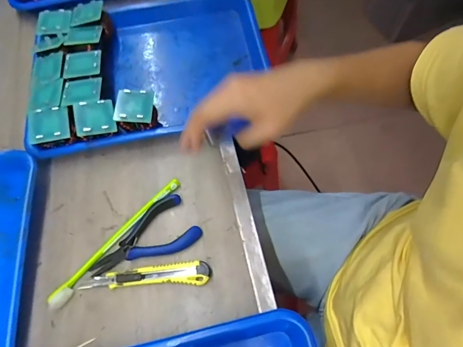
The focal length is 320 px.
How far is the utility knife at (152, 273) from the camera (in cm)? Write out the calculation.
Edges: (83, 282), (211, 277)
True span across the view ~ 13.9 cm
Apparent span = sqrt((211 - 83)**2 + (282 - 277)**2) = 128 px
Distance = focal length * true span / apparent span = 320 * 13.9 / 128 = 34.8 cm
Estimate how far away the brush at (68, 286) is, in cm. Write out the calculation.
Edges: (48, 307), (177, 179)
True span across the view ~ 21.1 cm
Apparent span = sqrt((177 - 48)**2 + (307 - 179)**2) = 182 px
Distance = focal length * true span / apparent span = 320 * 21.1 / 182 = 37.1 cm
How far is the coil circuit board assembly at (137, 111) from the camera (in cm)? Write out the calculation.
Edges: (113, 115), (156, 115)
True span across the view ~ 5.6 cm
Apparent span = 156 - 113 = 43 px
Distance = focal length * true span / apparent span = 320 * 5.6 / 43 = 41.7 cm
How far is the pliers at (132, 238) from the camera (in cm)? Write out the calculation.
Edges: (91, 277), (202, 231)
True span across the view ~ 13.7 cm
Apparent span = sqrt((202 - 91)**2 + (277 - 231)**2) = 120 px
Distance = focal length * true span / apparent span = 320 * 13.7 / 120 = 36.5 cm
